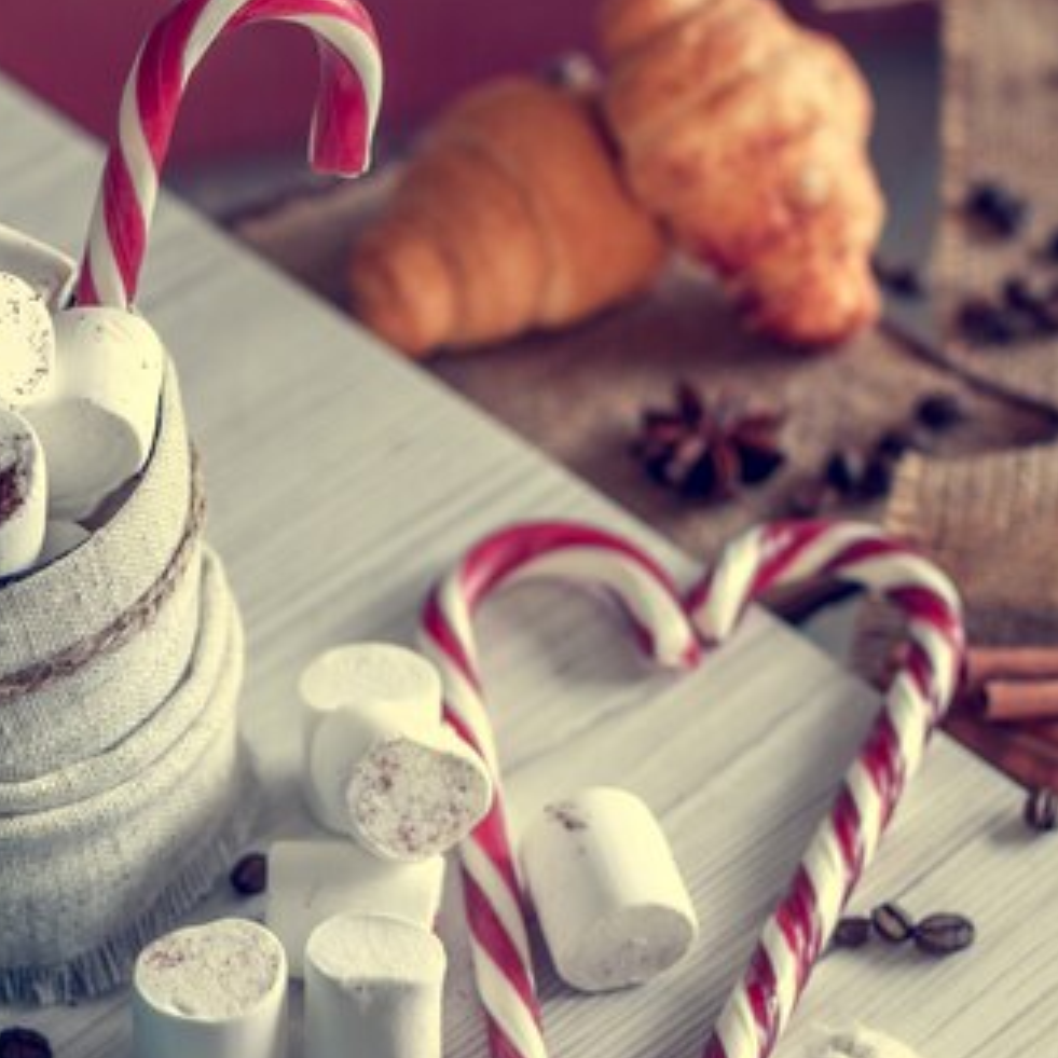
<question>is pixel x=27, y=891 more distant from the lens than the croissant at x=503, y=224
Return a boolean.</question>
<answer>false</answer>
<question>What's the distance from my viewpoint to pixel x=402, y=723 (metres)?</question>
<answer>approx. 0.742 m</answer>
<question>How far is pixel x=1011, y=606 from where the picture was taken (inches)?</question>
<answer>approx. 35.0 in</answer>
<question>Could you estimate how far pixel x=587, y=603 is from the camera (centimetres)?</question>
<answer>approx. 81.0 cm</answer>
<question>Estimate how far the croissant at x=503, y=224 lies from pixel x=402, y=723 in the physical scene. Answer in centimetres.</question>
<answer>approx. 22.1 cm</answer>
